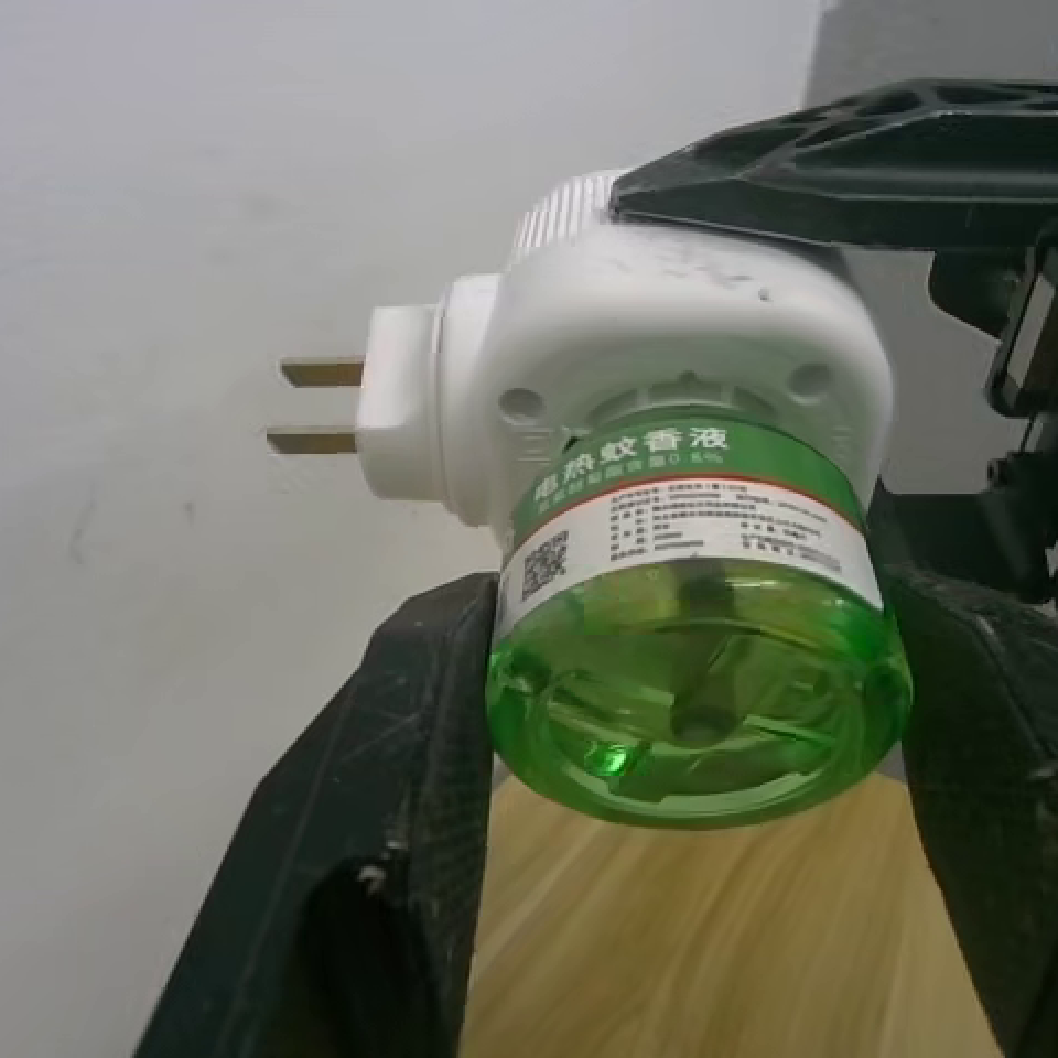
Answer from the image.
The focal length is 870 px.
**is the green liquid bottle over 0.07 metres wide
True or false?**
false

